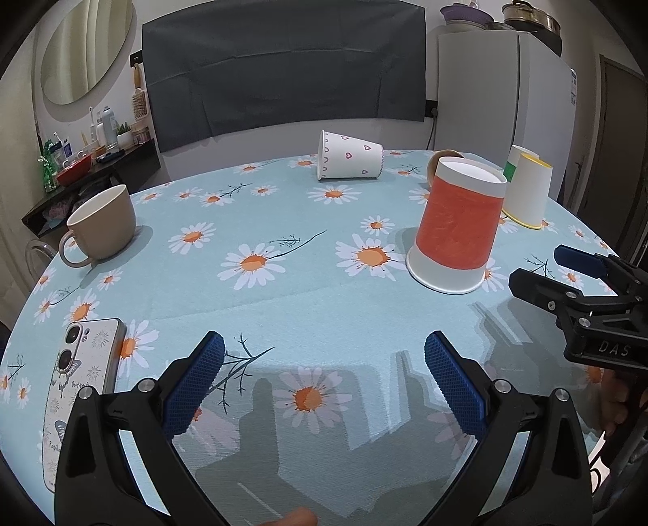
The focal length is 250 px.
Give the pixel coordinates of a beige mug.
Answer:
(101, 227)

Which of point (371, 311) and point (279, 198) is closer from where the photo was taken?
point (371, 311)

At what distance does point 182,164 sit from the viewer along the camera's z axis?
0.852m

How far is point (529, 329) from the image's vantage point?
14.1cm

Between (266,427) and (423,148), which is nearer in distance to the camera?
(266,427)

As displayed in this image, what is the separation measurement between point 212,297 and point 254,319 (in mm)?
44

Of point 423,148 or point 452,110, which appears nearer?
point 452,110

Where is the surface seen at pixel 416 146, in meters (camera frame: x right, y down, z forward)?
(0.442, -0.558, 1.032)

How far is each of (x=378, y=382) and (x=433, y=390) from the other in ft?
0.109

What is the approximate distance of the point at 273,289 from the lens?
0.189 m

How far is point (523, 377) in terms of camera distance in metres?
0.113

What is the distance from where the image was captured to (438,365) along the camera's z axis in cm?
9.2

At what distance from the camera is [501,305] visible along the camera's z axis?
164 millimetres

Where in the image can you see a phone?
[94,356]

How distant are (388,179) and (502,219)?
0.182 m

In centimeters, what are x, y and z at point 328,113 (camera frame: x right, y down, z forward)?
(2.3, -59.7, 86.7)

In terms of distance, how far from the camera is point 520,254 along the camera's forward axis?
0.212 meters

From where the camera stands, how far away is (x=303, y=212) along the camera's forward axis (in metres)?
0.281

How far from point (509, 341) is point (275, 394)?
0.163m
